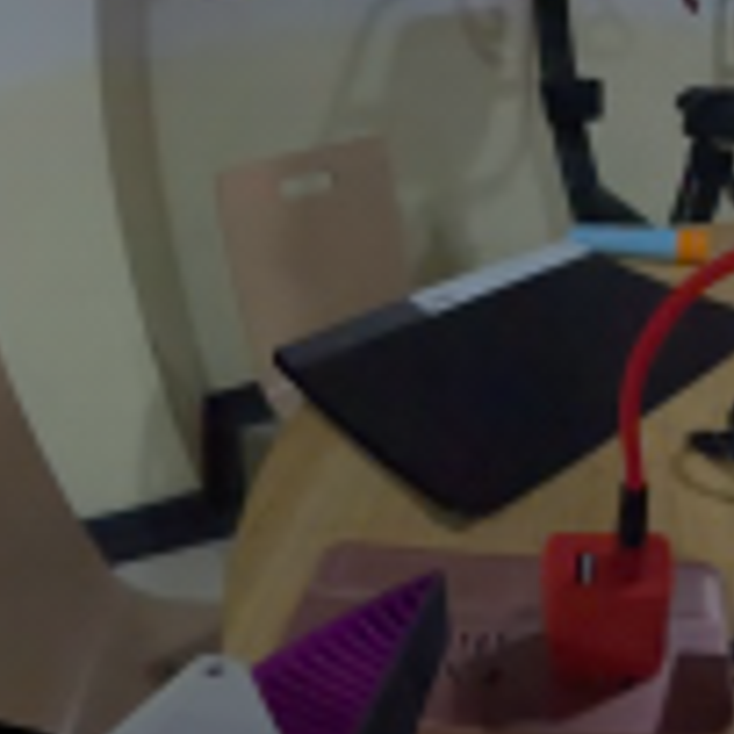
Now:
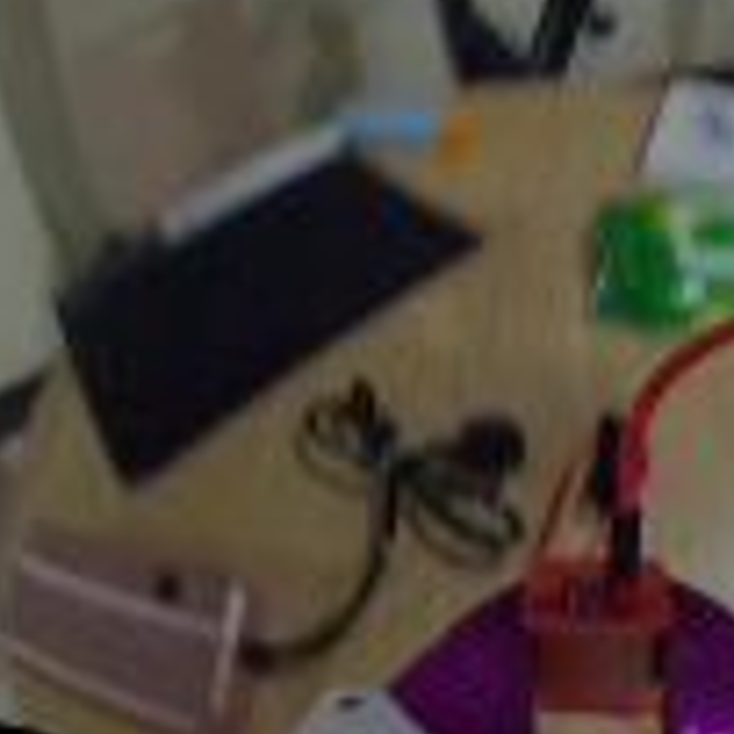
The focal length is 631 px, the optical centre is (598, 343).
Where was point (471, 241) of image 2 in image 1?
out of view
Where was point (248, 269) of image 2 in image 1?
[542, 336]
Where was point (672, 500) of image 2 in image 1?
out of view
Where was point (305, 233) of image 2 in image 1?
[592, 312]
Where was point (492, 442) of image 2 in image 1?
out of view
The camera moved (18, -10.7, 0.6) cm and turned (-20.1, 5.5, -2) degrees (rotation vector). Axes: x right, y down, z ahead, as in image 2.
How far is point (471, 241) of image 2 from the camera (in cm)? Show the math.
Same point in image 1: out of view, so can't triangulate
Depth ~ 45.9 cm
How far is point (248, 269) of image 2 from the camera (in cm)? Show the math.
Same point in image 1: (542, 336)
Lens distortion: too large to triangulate
Depth ~ 41.4 cm
